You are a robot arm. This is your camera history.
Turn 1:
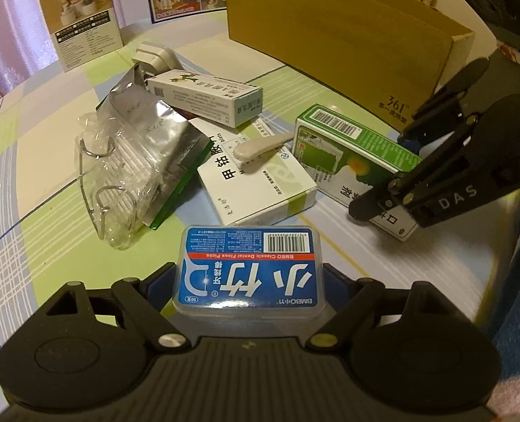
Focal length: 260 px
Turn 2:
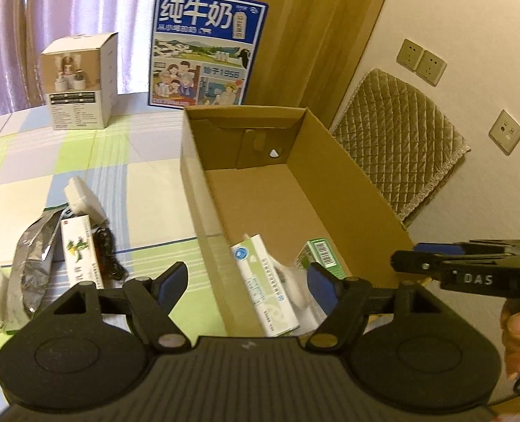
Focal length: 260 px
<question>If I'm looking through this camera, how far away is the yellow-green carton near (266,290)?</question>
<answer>In this image, the depth of the yellow-green carton near (266,290) is roughly 11.0 inches.</answer>
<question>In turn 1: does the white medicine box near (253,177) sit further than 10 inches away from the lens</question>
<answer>no</answer>
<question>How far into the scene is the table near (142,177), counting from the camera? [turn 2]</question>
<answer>From where the picture was taken, the table near (142,177) is about 15.9 inches away.</answer>
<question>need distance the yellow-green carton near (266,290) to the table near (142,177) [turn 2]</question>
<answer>The real-world distance between the yellow-green carton near (266,290) and the table near (142,177) is approximately 11.0 inches.</answer>
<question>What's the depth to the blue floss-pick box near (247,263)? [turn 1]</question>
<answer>In camera coordinates, the blue floss-pick box near (247,263) has a depth of 5.3 inches.</answer>
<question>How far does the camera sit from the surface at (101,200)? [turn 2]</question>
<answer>Relative to the camera, the surface at (101,200) sits at a depth of 13.9 inches.</answer>
